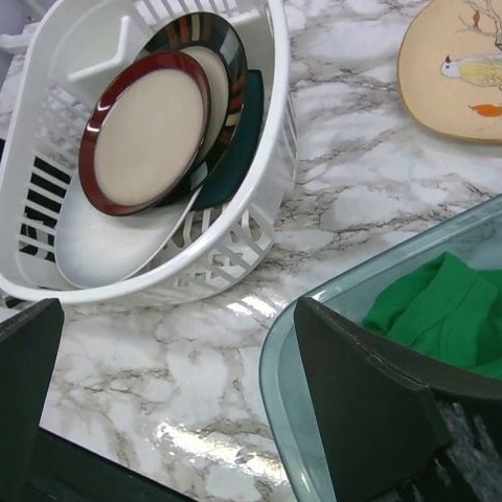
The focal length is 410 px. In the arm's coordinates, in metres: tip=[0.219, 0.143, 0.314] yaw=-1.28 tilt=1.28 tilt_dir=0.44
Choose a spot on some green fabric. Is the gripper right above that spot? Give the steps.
Green fabric: pixel (456, 313)
Where the gripper would land: (329, 371)
Offset right in the picture: about 0.108 m
Offset up in the picture: about 0.027 m
Picture right, in the arm's axes = (cos(yaw), sin(yaw)) = (cos(-1.28), sin(-1.28)) = (0.287, -0.958)
Picture up, in the arm's axes = (-sin(yaw), cos(yaw)) = (0.958, 0.287)
Move = offset right * picture right + offset up * picture up = 0.108 * (0.287, -0.958) + 0.027 * (0.958, 0.287) = (0.057, -0.096) m
Target = tip + move = (0.219, 0.143) + (0.057, -0.096) = (0.276, 0.047) m
Length of the move = sqrt(0.057^2 + (-0.096)^2) = 0.112 m
Lined up (within 0.02 m)? 0.112 >= 0.02, so no
